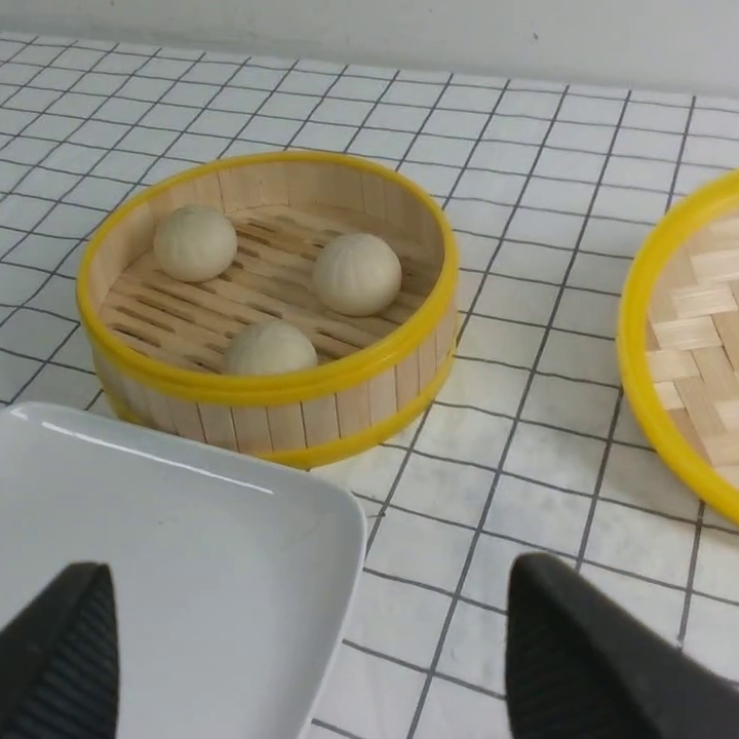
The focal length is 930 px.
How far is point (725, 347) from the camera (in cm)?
47.5
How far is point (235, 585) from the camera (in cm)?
45.0
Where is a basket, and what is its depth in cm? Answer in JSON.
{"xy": [308, 417], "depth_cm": 47.6}
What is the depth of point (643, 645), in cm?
9.0
